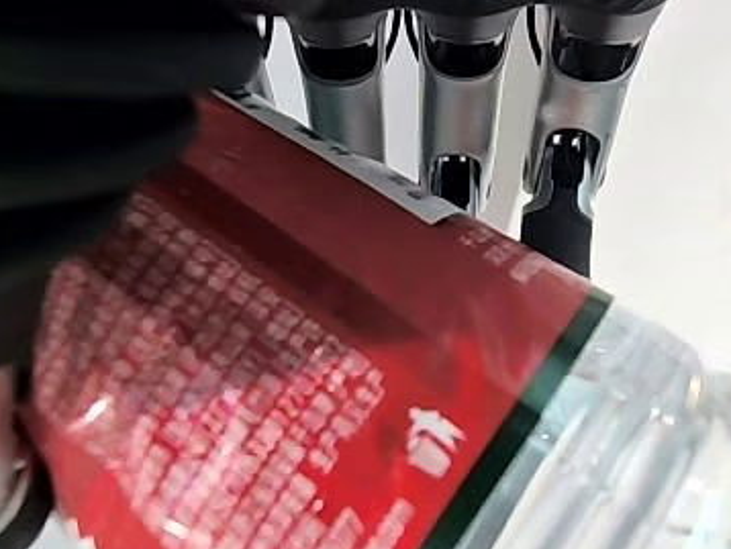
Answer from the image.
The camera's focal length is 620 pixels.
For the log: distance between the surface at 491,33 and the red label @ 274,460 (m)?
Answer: About 0.08 m
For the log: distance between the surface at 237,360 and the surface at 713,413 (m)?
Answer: About 0.05 m
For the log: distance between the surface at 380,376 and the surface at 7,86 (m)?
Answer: About 0.04 m
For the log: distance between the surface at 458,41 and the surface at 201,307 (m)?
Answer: About 0.07 m
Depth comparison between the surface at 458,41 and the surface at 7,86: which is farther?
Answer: The surface at 458,41
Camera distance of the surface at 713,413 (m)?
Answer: About 0.06 m
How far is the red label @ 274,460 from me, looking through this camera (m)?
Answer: About 0.07 m
